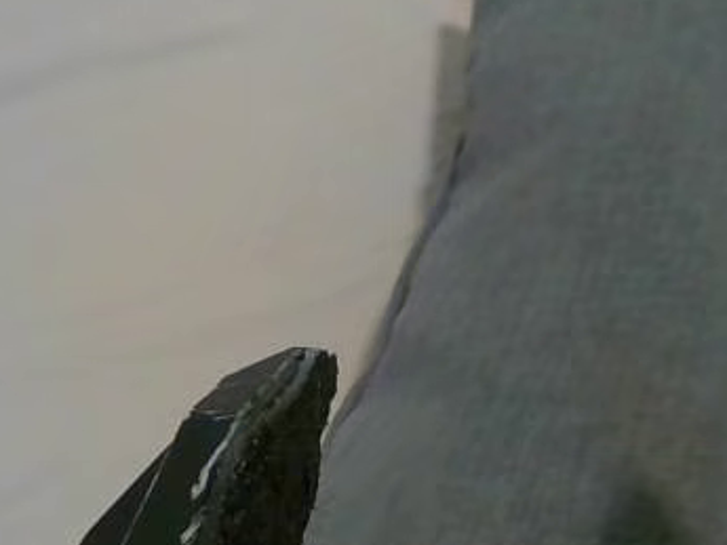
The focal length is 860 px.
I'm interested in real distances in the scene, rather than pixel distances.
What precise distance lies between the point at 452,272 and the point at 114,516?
0.534 ft

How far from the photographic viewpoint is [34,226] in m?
0.35

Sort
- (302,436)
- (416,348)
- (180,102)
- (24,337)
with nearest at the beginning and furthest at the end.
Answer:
(302,436), (416,348), (24,337), (180,102)

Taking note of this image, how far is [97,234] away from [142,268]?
26 mm

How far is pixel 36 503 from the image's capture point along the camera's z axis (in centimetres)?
27.5

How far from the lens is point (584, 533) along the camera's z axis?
0.16 m

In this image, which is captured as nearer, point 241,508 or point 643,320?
point 241,508

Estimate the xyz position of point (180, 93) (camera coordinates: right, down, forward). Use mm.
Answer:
(-84, -83, 406)

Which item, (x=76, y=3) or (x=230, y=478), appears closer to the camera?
(x=230, y=478)

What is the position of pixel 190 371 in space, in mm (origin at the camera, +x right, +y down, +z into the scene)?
(-59, 34, 307)

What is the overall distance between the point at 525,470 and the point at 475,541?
1.8 cm

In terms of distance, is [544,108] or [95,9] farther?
[95,9]

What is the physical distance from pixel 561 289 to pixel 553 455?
44mm

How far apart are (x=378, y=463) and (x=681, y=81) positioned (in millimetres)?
132

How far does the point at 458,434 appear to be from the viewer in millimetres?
189

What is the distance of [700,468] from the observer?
16.4cm

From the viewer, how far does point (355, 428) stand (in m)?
0.24

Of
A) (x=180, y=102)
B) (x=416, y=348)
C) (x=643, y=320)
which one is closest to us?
(x=643, y=320)

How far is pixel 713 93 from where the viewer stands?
22.1 centimetres

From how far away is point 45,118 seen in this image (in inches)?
15.46

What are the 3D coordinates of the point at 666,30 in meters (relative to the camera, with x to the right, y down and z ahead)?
(0.092, -0.073, 0.250)

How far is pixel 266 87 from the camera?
1.346ft

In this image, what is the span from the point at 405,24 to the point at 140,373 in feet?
0.78
